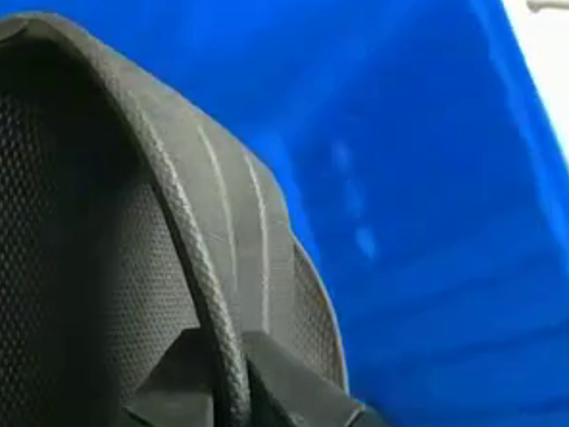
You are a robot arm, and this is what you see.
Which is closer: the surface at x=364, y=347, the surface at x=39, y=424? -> the surface at x=39, y=424
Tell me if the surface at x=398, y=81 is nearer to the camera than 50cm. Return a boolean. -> true
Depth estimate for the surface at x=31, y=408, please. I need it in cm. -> 13cm
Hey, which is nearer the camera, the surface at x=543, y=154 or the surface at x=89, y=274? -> the surface at x=89, y=274
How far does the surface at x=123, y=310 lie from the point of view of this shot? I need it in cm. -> 14cm
